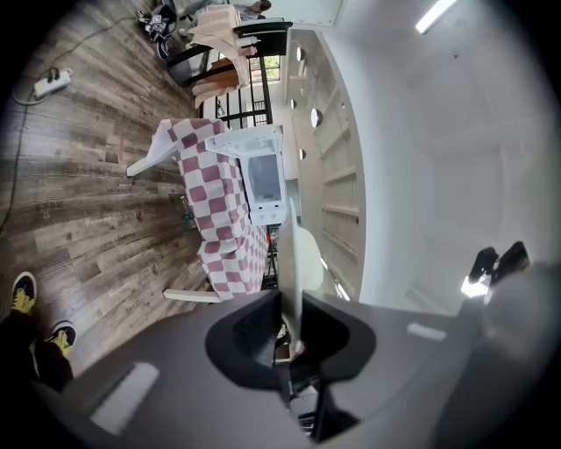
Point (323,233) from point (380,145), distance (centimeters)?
501.9
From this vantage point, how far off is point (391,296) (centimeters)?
205.8
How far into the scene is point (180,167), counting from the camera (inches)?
20.1
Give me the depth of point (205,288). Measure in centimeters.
134.0
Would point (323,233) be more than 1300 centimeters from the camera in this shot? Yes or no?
No.
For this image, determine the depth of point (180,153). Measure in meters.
0.496
